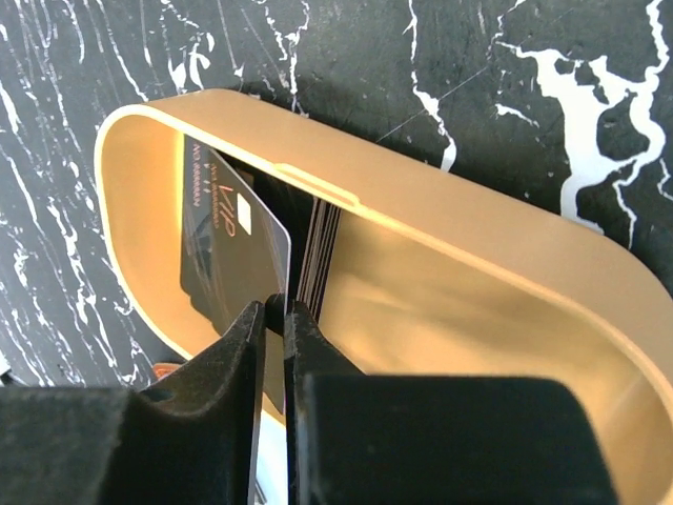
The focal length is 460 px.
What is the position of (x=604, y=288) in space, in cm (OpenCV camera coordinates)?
(5.6, 0.8, 9.9)

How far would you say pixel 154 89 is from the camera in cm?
19.2

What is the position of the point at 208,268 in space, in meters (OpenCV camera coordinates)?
(-0.052, 0.007, 0.180)

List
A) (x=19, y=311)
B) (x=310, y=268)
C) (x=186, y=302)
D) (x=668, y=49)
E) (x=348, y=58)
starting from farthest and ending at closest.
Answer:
(x=19, y=311)
(x=186, y=302)
(x=310, y=268)
(x=348, y=58)
(x=668, y=49)

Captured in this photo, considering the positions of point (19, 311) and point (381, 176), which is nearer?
point (381, 176)

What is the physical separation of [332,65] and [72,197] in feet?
0.711

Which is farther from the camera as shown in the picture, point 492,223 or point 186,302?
point 186,302

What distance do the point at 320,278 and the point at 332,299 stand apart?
18 mm

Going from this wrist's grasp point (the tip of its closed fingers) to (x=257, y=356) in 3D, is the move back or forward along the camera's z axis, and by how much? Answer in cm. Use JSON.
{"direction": "back", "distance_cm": 4.5}

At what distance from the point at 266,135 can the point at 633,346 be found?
0.335 feet

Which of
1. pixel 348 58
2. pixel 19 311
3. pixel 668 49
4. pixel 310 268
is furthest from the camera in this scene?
pixel 19 311

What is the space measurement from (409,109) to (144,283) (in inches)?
5.17

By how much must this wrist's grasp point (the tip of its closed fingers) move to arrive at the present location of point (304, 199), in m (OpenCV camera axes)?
(0.010, -0.036, -0.002)

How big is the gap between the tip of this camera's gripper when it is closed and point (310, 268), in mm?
21

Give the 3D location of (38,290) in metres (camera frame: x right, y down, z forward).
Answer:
(-0.276, 0.035, 0.398)

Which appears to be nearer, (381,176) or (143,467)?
(143,467)

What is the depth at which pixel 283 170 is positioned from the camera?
0.119 meters

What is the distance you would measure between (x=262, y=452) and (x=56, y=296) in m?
0.244

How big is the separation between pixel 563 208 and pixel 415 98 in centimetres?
5.0

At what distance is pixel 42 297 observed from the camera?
396mm

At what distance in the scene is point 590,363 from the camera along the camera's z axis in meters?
0.133

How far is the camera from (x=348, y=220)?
16.1 centimetres

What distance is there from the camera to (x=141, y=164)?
0.551ft

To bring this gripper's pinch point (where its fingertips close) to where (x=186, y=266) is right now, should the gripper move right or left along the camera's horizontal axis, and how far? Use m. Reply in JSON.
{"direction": "left", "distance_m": 0.046}

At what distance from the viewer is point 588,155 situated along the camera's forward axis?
11.6 centimetres

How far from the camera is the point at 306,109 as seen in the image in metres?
0.154

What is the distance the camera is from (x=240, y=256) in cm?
15.9
